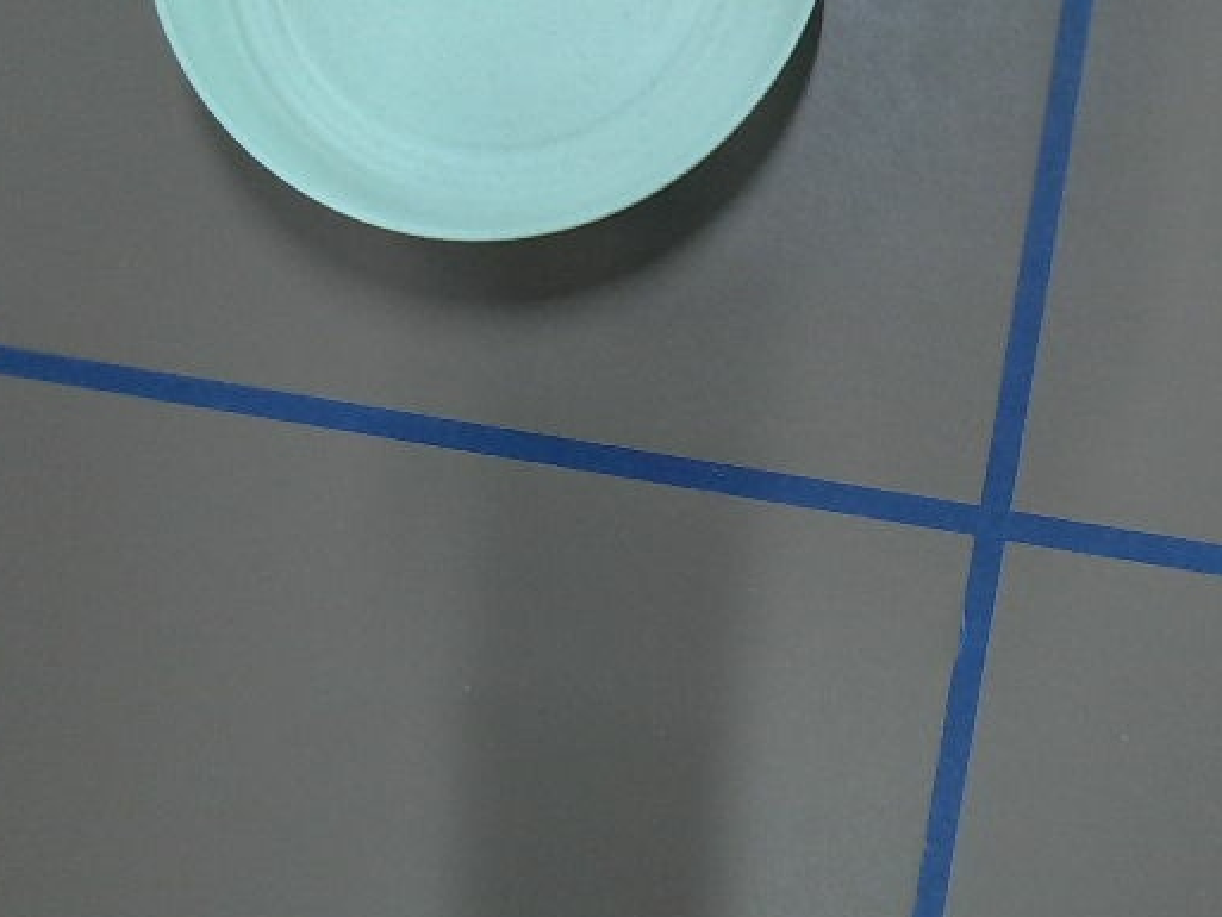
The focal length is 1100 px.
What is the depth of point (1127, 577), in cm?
37.3
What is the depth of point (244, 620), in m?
0.392
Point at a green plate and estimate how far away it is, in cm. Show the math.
Position in the image: (446, 79)
Edge pixels: (191, 82), (770, 82)
Size in pixels = 770 - 191 = 579 px
Physical size: about 19.2 cm
Distance = focal length * physical size / size in pixels = 1100 * 19.2 / 579 = 36.5 cm
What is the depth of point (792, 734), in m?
0.380
